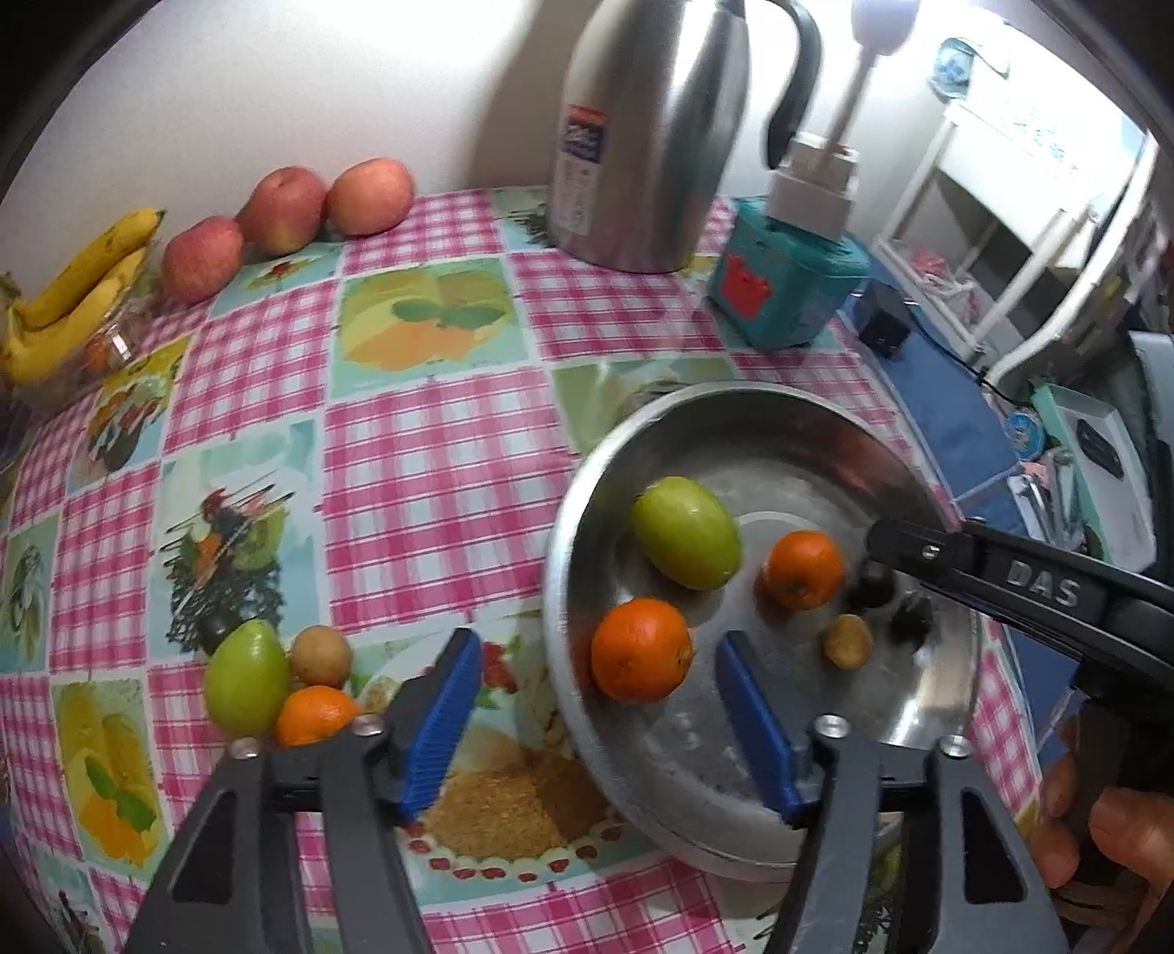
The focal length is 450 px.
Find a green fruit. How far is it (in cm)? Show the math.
Pixel: (687, 534)
Edges: (645, 491), (730, 577)
Size in the image = √((730 − 645)² + (577 − 491)²) = 121 px
True size ≈ 5.0 cm
Distance = focal length × true size / size in the image = 450 × 5.0 / 121 = 18.6 cm
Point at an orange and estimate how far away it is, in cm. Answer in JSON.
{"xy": [642, 647], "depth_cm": 15.1}
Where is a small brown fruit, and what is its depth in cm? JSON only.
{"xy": [320, 654], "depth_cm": 14.3}
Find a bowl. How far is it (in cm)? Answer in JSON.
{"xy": [784, 459], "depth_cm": 23.5}
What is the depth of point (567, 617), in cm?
15.6
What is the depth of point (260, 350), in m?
0.217
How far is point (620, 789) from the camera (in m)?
0.130
